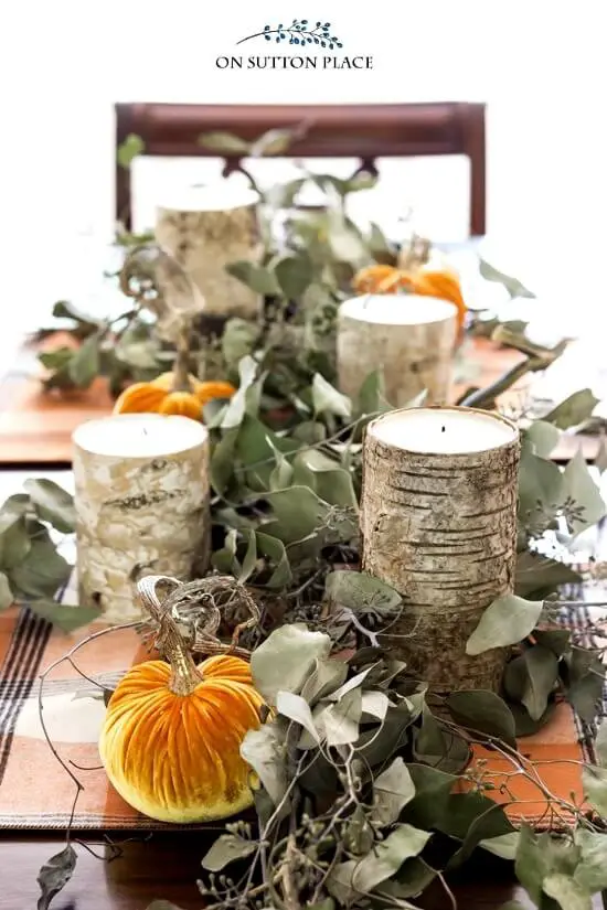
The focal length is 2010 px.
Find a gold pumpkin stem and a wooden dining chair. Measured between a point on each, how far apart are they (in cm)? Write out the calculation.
Gold pumpkin stem: pixel (170, 637), depth: about 109.1 cm
Wooden dining chair: pixel (313, 138), depth: about 248.2 cm
Offset across the image: about 49.8 cm
Depth offset = 248.2 - 109.1 = 139.1 cm
Total distance = sqrt(offset across the image^2 + depth offset^2) = sqrt(49.8^2 + 139.1^2) = 147.7 cm
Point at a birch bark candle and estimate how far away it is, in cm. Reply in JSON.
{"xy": [443, 533], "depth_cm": 113.4}
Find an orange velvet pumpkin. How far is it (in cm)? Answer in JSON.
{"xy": [181, 738], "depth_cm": 108.4}
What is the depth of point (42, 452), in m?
1.61
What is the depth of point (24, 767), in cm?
116.5
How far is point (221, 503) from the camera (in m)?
1.42
